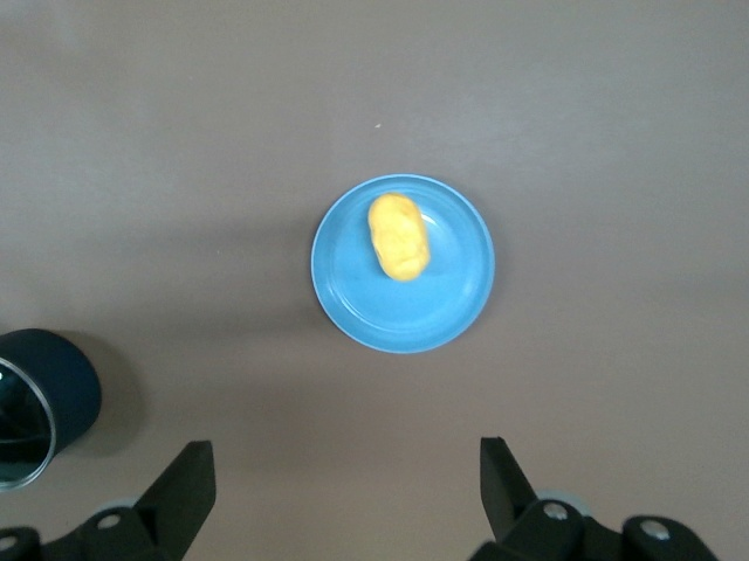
between the potato and the light-blue plate at [393, 316], the smaller one irl is the potato.
In image terms, the vertical direction the potato must move to reach the light-blue plate at [393, 316] is down.
